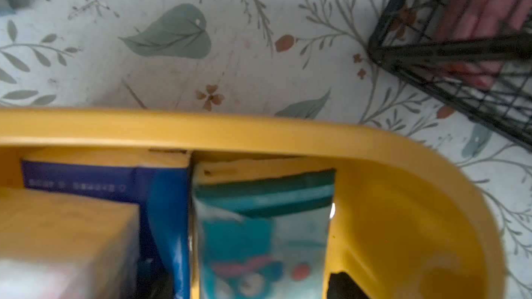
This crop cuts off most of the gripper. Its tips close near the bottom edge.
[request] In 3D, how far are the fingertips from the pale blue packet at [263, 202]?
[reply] about 0.035 m
